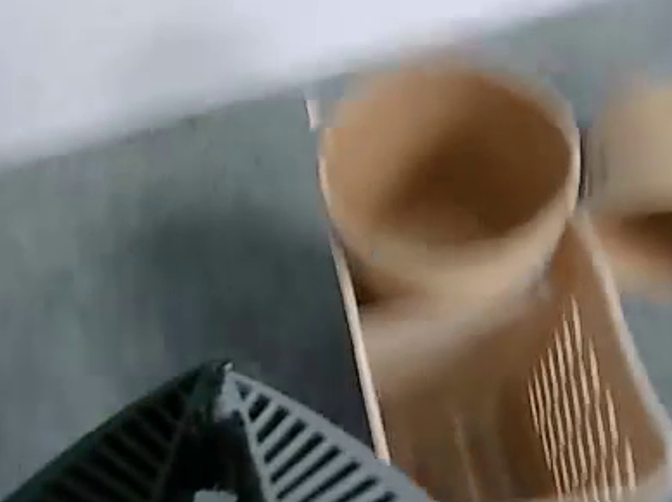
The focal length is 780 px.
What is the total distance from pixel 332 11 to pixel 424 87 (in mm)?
214

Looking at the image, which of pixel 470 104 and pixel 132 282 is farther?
pixel 132 282

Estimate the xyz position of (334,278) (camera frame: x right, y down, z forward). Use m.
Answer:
(-0.001, 0.015, 0.412)

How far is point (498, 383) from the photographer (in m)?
0.350

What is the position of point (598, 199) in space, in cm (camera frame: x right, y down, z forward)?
(11.5, -2.3, 36.0)

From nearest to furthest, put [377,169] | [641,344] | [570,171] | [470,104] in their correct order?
1. [570,171]
2. [470,104]
3. [377,169]
4. [641,344]

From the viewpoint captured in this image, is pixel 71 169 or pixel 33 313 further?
pixel 71 169

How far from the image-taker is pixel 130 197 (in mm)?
456

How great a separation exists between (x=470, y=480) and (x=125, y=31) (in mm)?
290

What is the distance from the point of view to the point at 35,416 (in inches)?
15.50

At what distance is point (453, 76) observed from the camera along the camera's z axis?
9.91 inches

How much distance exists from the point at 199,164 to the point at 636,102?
0.770 ft

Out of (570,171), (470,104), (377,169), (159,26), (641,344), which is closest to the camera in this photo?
(570,171)

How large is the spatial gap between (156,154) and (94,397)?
6.12 inches

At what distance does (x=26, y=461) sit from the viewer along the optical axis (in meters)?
0.383

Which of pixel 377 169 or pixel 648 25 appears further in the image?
pixel 648 25

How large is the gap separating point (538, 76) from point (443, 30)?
0.218 ft

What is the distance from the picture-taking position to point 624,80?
0.449 m

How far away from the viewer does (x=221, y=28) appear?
17.22 inches

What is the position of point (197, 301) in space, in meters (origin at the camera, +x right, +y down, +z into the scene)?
(-0.074, 0.027, 0.415)

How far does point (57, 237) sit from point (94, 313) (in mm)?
60

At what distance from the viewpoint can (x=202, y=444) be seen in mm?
118

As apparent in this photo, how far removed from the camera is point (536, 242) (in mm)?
237
